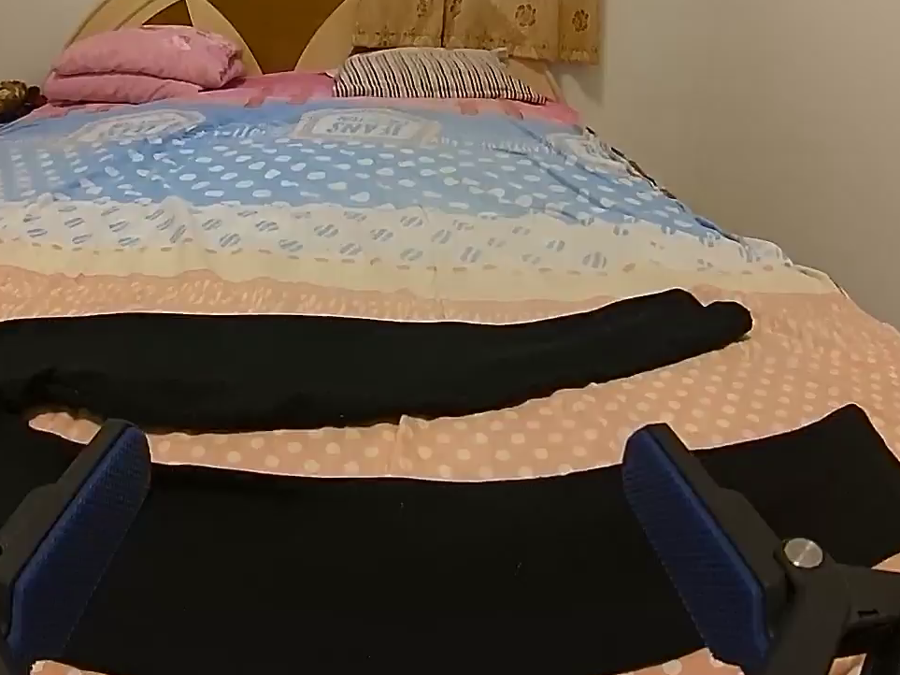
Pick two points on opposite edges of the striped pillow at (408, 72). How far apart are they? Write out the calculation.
Real size ~ 53.6 cm
Endpoints: (340, 70), (517, 77)
Size in the image = sqrt((517 - 340)**2 + (77 - 70)**2) = 177 px
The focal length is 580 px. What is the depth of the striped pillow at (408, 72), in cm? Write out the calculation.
Distance = focal length * real size / size in the image = 580 * 53.6 / 177 = 175.6 cm
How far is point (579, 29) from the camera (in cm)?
183.8
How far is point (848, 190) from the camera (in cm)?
110.8
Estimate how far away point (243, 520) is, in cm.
28.4
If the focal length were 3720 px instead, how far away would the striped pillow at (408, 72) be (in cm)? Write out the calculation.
Distance = focal length * real size / size in the image = 3720 * 53.6 / 177 = 1126.5 cm
